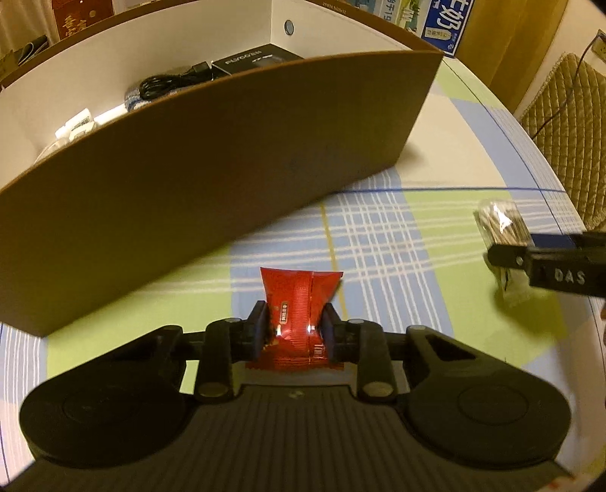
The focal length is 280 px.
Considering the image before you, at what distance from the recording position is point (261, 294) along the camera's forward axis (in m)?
0.18

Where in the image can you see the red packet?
(300, 298)

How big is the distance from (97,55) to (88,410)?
1.076 feet

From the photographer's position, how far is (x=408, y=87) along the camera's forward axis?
0.15 metres

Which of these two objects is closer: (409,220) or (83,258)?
(83,258)

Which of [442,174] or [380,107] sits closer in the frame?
[380,107]

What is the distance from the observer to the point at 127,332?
154mm

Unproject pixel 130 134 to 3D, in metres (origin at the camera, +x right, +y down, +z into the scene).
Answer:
(-0.061, -0.039, 0.085)

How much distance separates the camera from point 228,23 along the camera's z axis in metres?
0.26

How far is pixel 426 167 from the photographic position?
24.8 centimetres

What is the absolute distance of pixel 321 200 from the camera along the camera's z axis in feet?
0.71

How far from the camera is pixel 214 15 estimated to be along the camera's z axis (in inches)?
9.41

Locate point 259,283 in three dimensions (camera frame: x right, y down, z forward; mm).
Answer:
(-24, 27, 181)

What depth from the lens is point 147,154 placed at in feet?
0.32

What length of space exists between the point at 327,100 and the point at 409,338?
115 millimetres

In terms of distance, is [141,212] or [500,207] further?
[500,207]

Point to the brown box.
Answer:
(212, 163)

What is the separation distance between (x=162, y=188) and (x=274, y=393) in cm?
10.0

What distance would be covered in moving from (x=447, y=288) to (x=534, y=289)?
0.346 feet
